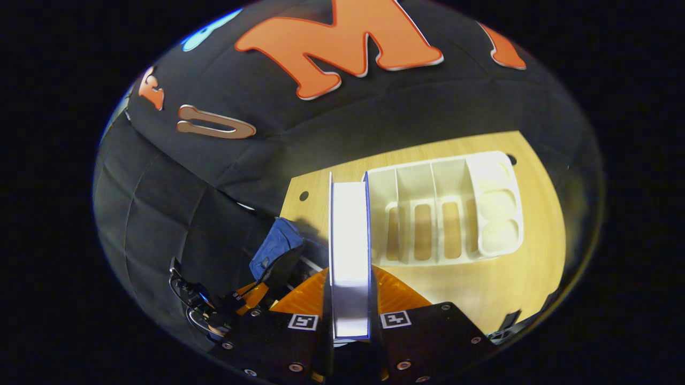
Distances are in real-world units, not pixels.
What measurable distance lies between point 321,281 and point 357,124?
19.38 inches

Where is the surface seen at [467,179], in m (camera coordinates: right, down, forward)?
(0.281, -0.045, 0.314)

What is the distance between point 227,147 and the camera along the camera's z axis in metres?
0.56

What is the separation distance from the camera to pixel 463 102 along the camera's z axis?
314 mm

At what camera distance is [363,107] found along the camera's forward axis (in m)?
0.40

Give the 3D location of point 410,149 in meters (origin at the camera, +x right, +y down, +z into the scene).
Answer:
(0.260, -0.209, 0.608)

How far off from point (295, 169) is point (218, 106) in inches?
19.38

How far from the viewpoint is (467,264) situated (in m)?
0.33

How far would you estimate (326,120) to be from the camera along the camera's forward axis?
0.46 meters

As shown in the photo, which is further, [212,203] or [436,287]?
[212,203]

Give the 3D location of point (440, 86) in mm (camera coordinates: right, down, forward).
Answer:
(238, -305, 284)

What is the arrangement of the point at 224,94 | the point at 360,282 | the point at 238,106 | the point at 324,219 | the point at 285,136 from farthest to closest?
the point at 324,219 > the point at 285,136 > the point at 238,106 > the point at 224,94 > the point at 360,282

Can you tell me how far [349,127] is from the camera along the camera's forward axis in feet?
1.62

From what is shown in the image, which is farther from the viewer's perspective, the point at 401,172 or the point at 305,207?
the point at 305,207

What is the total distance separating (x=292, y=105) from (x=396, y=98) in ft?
0.90

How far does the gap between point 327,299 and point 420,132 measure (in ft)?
1.90

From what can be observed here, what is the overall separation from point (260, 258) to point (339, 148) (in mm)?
567

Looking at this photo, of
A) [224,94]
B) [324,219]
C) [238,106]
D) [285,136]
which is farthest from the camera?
[324,219]

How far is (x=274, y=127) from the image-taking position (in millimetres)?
476

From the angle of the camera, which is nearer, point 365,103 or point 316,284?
point 316,284

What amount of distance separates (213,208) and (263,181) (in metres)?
0.35

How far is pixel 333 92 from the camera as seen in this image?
1.152 ft

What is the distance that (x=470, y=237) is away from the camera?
352mm
